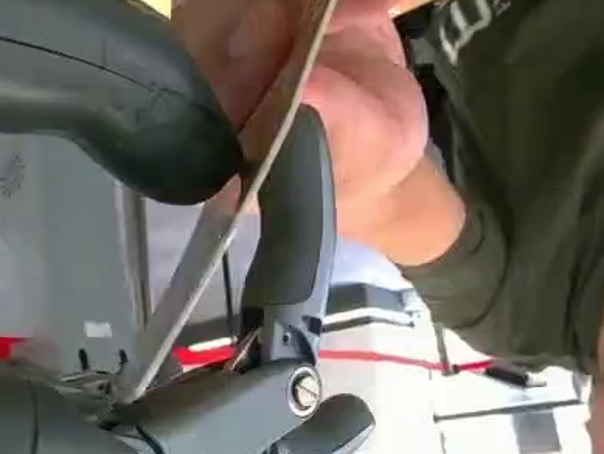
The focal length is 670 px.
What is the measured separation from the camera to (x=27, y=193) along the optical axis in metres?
1.352

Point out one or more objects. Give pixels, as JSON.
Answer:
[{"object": "thin card", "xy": [242, 176]}]

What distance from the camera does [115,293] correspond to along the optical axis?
1371 millimetres

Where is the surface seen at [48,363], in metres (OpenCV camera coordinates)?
(-0.477, 0.256, 1.218)

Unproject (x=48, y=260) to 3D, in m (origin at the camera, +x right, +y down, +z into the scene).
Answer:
(-0.496, 0.065, 1.271)

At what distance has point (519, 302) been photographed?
0.716 m

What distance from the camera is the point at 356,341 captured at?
583.6cm

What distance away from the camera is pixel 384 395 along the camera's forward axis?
18.826 feet

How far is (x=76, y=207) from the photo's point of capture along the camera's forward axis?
1.372 metres

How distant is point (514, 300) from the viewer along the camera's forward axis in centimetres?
71.7

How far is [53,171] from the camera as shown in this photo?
136.0 cm
